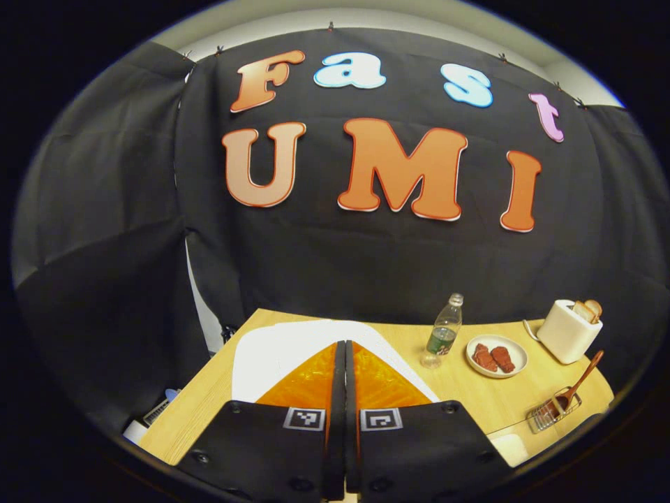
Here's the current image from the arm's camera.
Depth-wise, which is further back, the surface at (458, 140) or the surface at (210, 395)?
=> surface at (458, 140)
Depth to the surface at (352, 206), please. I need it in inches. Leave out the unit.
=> 24
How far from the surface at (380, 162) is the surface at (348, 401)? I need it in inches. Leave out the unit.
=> 23
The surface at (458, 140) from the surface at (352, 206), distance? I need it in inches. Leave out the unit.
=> 15
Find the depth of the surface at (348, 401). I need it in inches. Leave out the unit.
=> 3
